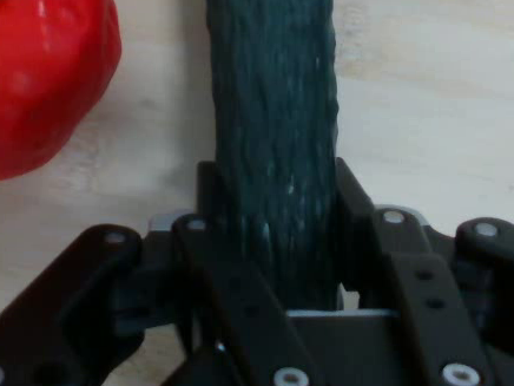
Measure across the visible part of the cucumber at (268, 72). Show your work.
Physical size ≈ 3.0 cm
Endpoints: (212, 74), (334, 70)
Size in the image = √((334 - 212)² + (74 - 70)²) = 122 px
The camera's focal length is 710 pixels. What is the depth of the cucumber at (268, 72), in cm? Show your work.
Depth = focal length × physical size / size in the image = 710 × 3.0 / 122 = 17.5 cm
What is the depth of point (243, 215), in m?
0.167
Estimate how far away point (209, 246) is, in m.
0.133
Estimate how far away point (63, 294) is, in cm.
12.4
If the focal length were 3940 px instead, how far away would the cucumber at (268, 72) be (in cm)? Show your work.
Depth = focal length × physical size / size in the image = 3940 × 3.0 / 122 = 96.9 cm
